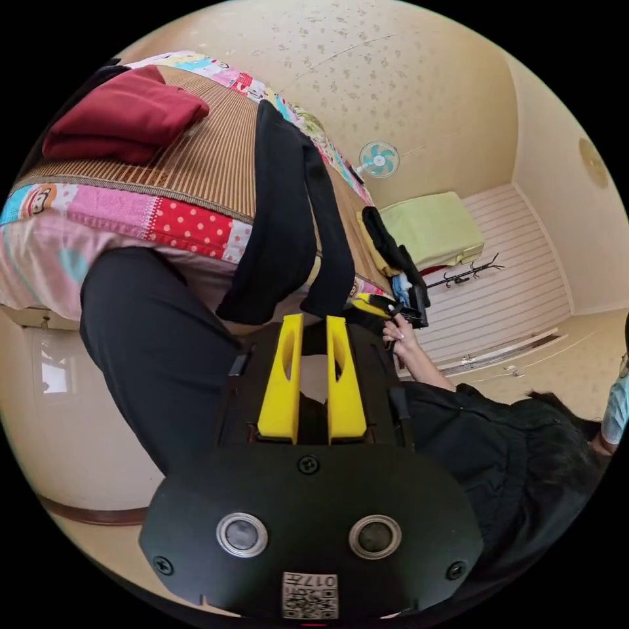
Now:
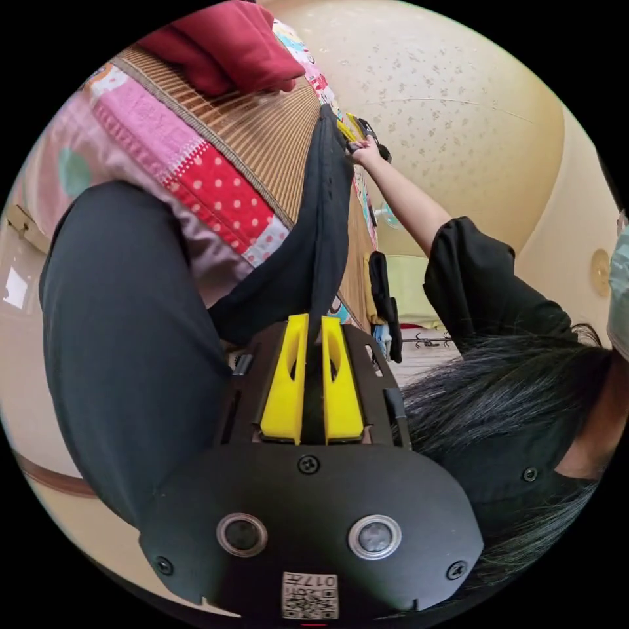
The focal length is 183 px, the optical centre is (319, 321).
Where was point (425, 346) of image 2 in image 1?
[456, 284]
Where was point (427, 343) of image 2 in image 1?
[457, 280]
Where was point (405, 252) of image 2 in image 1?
[403, 198]
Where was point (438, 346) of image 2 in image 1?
[468, 280]
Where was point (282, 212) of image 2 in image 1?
[239, 214]
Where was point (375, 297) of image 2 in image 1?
[380, 251]
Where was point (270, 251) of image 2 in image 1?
[243, 246]
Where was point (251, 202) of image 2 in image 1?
[210, 219]
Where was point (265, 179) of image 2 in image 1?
[214, 197]
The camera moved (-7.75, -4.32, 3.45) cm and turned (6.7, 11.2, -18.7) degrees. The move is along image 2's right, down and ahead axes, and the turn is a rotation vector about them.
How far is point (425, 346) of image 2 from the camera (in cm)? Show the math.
In image 1: (456, 284)
Lens distortion: too large to triangulate
Depth by eye ≈ 254.5 cm
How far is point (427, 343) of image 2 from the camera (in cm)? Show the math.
In image 1: (457, 280)
Lens distortion: too large to triangulate
Depth by eye ≈ 250.1 cm
